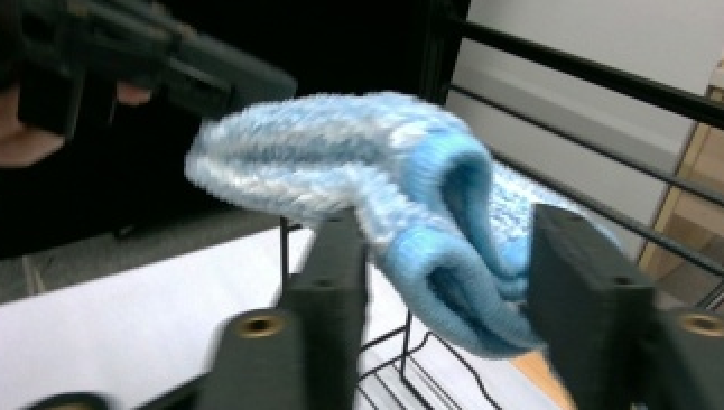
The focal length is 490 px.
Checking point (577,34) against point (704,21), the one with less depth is point (704,21).
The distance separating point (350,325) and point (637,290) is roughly 0.042 m.
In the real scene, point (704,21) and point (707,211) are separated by 0.477 m, point to point.
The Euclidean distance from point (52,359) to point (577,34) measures 1.374 m.
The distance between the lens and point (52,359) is 0.430 m.
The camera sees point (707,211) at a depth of 1.190 m.
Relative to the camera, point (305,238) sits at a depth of 0.591 m.
